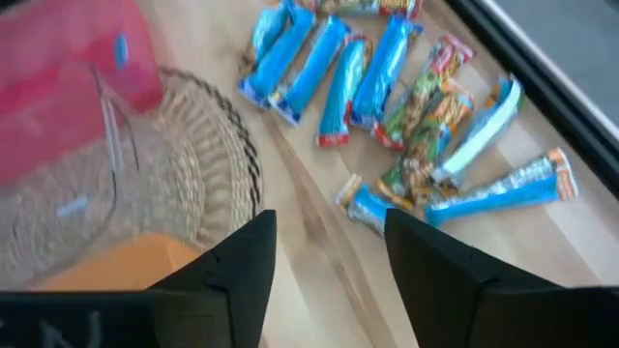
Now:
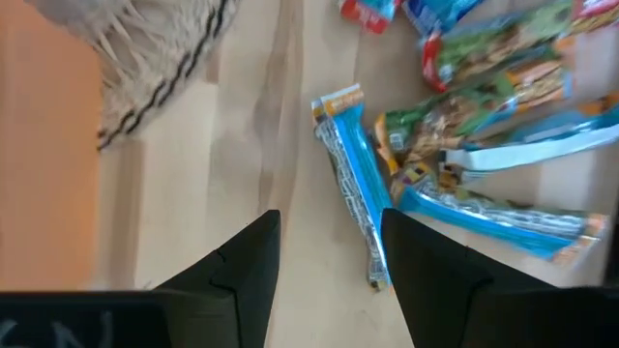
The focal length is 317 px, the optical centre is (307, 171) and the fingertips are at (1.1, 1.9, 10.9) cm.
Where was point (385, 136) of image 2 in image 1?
[390, 190]
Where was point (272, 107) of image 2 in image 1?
[314, 219]
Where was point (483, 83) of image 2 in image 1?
[420, 129]
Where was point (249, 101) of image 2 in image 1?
[298, 225]
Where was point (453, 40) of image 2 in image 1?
[387, 120]
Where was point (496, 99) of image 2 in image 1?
[433, 131]
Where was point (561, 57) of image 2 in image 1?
[449, 92]
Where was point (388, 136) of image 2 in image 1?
[392, 189]
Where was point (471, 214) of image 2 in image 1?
[474, 199]
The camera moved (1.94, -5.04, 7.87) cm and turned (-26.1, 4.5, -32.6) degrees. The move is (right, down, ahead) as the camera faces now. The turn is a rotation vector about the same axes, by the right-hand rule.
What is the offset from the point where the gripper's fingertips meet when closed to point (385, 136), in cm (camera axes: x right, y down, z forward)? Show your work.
In image 1: (390, 190)
Lens distortion: small
Corrected for the turn = (390, 190) rotated by (26.1, -4.5, 32.6) degrees = (385, 86)
Disparity in y = 86 − 136 = -50 px
Pixels from centre = 86 − 171 = -85 px
Depth = (focal length × move down − pixels from centre × move ahead) / disparity = (317 × (-5.04) − (-85) × 7.87) / (-50) = (-1597.68 − (-668.95)) / (-50) = -928.73 / (-50) = 18.6 cm
Right of the camera = (x − centre x) × depth / focal length = (385 − 307) × 18.6 / 317 = 4.6 cm
Down from the camera = (y − centre y) × depth / focal length = (136 − 171) × 18.6 / 317 = -2.1 cm
Offset = (right, down, depth) − fingertips = (4.6, -2.1, 18.6) − (1.1, 1.9, 10.9) = (3.5, -4.0, 7.7) cm
Would closing now pinch that exact spot? no
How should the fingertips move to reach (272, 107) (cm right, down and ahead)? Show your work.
In image 1: (314, 219)
Lens distortion: small
Corrected for the turn = (314, 219) rotated by (26.1, -4.5, 32.6) degrees = (304, 68)
Disparity in y = 68 − 107 = -39 px
Pixels from centre = 68 − 171 = -103 px
Depth = (focal length × move down − pixels from centre × move ahead) / disparity = (317 × (-5.04) − (-103) × 7.87) / (-39) = (-1597.68 − (-810.61)) / (-39) = -787.07 / (-39) = 20.2 cm
Right of the camera = (x − centre x) × depth / focal length = (272 − 307) × 20.2 / 317 = -2.2 cm
Down from the camera = (y − centre y) × depth / focal length = (107 − 171) × 20.2 / 317 = -4.1 cm
Offset = (right, down, depth) − fingertips = (-2.2, -4.1, 20.2) − (1.1, 1.9, 10.9) = (-3.3, -6.0, 9.3) cm
Would closing now pinch that exact spot? no
